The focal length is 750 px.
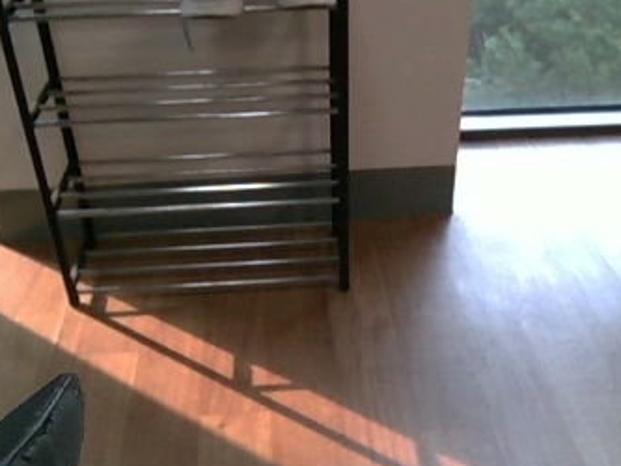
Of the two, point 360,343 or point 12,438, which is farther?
point 360,343

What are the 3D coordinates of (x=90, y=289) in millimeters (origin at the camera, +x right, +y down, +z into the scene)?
(-372, 97, 1270)

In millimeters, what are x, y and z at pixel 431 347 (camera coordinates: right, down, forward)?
(186, 175, 1131)

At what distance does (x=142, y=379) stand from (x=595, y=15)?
1.21 meters

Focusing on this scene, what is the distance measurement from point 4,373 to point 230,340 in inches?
13.00

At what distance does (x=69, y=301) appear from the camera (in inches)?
48.66

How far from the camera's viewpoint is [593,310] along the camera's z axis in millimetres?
1194

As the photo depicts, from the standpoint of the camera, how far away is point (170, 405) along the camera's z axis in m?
1.04

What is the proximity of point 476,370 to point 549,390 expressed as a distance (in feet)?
0.35

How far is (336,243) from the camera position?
1.35 m

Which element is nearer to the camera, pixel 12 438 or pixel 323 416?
pixel 12 438

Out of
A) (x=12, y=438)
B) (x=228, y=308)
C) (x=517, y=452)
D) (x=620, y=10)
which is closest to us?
(x=12, y=438)

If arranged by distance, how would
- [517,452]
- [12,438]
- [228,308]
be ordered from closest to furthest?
[12,438] → [517,452] → [228,308]

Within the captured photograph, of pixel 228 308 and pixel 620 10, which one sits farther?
pixel 620 10

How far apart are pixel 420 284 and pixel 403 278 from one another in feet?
0.11

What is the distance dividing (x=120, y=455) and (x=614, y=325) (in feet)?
2.52

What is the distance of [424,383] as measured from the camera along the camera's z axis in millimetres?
1066

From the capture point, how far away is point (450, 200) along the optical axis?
1444 millimetres

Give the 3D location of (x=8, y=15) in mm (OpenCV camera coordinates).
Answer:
(-424, -305, 1051)

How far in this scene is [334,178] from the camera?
1.28 meters

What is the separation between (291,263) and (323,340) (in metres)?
0.19

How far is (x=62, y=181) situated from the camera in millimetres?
1264

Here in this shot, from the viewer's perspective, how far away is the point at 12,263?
134.0cm
